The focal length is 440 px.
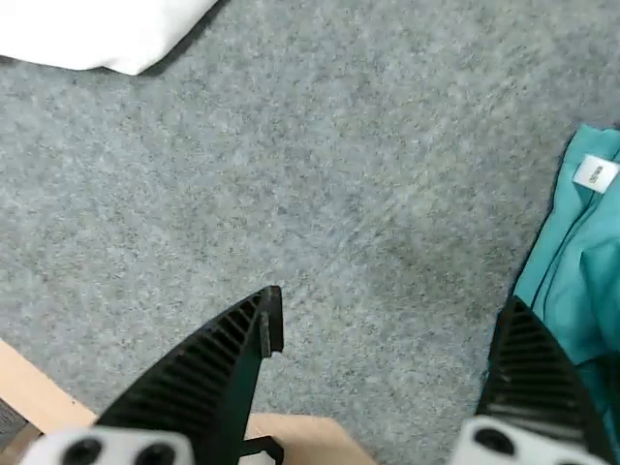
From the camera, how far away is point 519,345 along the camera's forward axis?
10.0 cm

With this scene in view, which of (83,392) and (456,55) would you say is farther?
(83,392)

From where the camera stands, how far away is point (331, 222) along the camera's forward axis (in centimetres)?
22.3

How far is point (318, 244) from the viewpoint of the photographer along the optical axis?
0.225m

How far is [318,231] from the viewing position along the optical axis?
8.80 inches

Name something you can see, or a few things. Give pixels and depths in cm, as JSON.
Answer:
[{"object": "teal shirt", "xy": [581, 263], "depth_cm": 21.0}]

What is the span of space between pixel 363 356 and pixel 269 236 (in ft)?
0.273

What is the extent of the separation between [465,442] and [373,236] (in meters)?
0.156

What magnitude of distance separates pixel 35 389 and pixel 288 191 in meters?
0.176

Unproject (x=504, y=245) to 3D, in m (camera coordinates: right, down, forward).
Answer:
(0.106, 0.009, 0.227)

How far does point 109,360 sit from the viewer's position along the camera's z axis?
0.238 m

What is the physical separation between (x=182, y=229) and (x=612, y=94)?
0.219m

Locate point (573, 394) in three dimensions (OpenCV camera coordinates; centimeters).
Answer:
(5.3, 3.2, 8.4)

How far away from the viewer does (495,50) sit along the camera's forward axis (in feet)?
0.672

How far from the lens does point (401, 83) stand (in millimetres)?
208

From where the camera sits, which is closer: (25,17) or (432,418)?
(25,17)

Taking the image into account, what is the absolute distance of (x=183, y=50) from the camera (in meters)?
0.203
